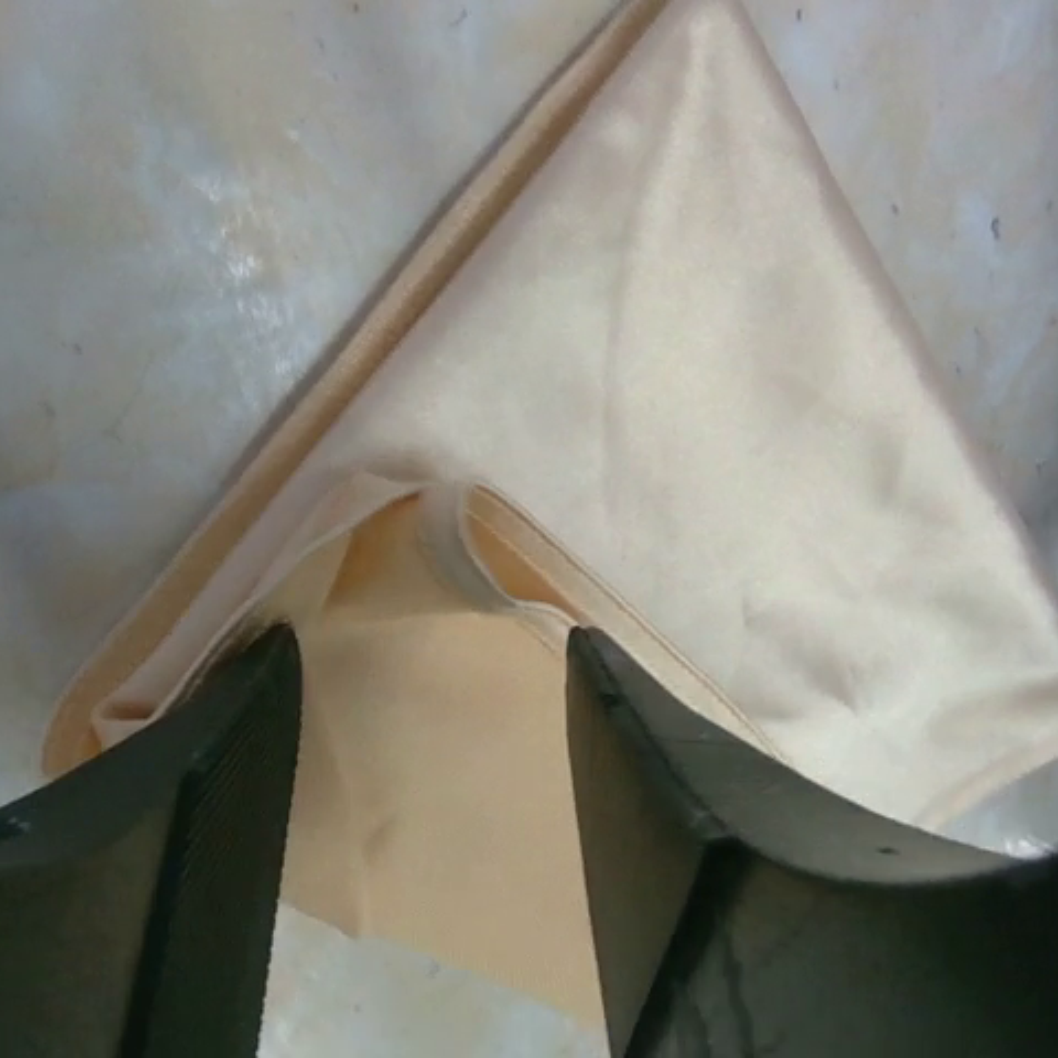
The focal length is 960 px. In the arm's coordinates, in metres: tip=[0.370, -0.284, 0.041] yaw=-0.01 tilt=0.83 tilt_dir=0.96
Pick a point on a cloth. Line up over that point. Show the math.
Cloth: at (629, 353)
Where the gripper would land: (373, 619)
Gap right in the picture ≈ 0.056 m
Gap up in the picture ≈ 0.045 m
Picture right, in the arm's axes = (cos(yaw), sin(yaw)) = (cos(-0.01), sin(-0.01)) = (1.000, -0.010)
Picture up, in the arm's axes = (-sin(yaw), cos(yaw)) = (0.010, 1.000)
Move = gap right * picture right + gap up * picture up = 0.056 * (1.000, -0.010) + 0.045 * (0.010, 1.000) = (0.056, 0.044) m
Goal = tip + move = (0.370, -0.284) + (0.056, 0.044) = (0.426, -0.240) m
Distance to move = sqrt(0.056^2 + 0.044^2) = 0.071 m
Lined up before moving (within 0.02 m)? 0.071 >= 0.02, so no
